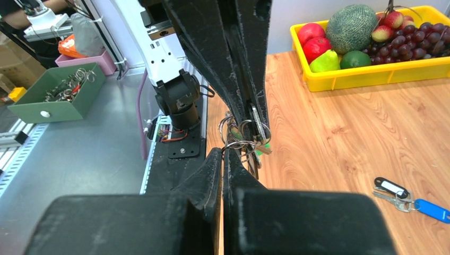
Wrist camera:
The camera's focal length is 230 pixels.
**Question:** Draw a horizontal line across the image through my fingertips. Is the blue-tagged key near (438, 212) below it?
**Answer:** yes

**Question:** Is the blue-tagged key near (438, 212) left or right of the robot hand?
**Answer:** right

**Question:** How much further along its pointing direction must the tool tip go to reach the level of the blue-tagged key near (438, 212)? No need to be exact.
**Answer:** 0.04 metres

